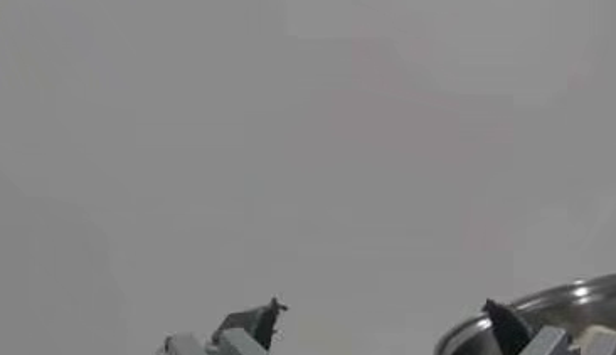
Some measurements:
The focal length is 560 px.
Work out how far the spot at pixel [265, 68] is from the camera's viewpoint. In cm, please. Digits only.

68.7

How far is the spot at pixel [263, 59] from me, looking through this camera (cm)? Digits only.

68.7

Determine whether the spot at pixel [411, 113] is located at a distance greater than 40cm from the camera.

yes

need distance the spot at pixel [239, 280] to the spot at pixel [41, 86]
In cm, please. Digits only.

33.0

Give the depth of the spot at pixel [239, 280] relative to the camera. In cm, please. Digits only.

68.0

